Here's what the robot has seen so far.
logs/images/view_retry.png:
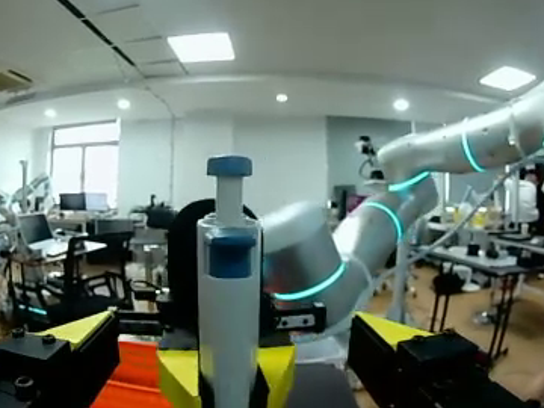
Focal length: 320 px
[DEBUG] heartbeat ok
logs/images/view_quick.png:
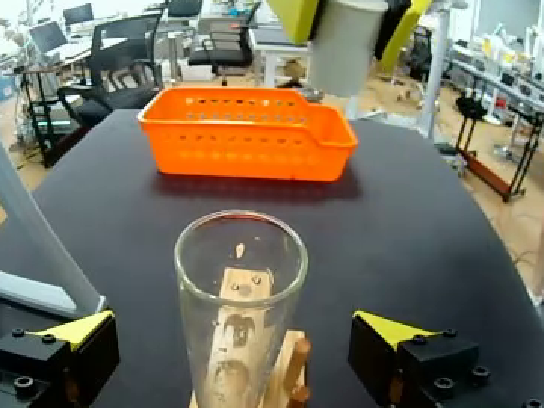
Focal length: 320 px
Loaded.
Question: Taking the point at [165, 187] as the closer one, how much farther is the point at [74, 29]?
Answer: 3.62 m

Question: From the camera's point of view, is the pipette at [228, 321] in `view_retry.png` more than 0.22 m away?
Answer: No

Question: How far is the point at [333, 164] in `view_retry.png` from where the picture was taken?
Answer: 5.40 m

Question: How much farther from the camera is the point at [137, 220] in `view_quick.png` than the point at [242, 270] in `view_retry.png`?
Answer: 0.25 m

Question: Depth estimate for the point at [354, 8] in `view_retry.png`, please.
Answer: 2.23 m

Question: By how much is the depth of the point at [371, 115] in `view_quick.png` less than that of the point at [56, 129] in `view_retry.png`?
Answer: 2.66 m

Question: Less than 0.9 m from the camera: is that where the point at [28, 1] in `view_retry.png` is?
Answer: No

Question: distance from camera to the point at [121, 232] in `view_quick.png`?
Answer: 0.35 m

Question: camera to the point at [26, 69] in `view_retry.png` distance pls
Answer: 2.69 m

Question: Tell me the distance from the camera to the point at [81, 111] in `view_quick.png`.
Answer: 1.43 m

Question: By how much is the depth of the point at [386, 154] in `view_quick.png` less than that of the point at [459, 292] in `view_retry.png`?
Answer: 2.90 m

